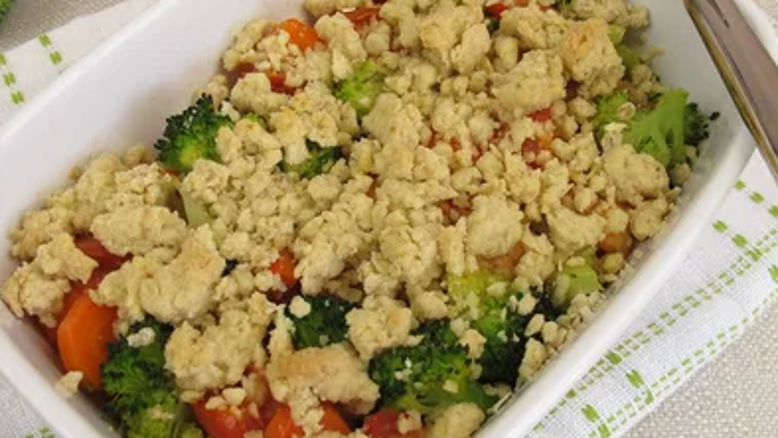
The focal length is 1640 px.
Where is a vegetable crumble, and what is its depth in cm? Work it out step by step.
Position in the image: (358, 235)
Edges: (109, 407), (642, 34)
Size in the image = √((642 − 109)² + (407 − 34)²) = 651 px
Physical size ≈ 17.1 cm
Depth = focal length × physical size ÷ size in the image = 1640 × 17.1 ÷ 651 = 43.1 cm
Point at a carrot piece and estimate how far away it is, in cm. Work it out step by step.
Position in the image: (85, 338)
Edges: (85, 385), (87, 289)
Size in the image = √((87 − 85)² + (385 − 289)²) = 96 px
Physical size ≈ 2.5 cm
Depth = focal length × physical size ÷ size in the image = 1640 × 2.5 ÷ 96 = 42.7 cm
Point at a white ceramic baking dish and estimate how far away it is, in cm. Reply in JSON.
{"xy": [180, 68], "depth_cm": 47.1}
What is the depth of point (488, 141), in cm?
45.3
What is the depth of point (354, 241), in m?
0.43
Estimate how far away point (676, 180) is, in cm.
44.7
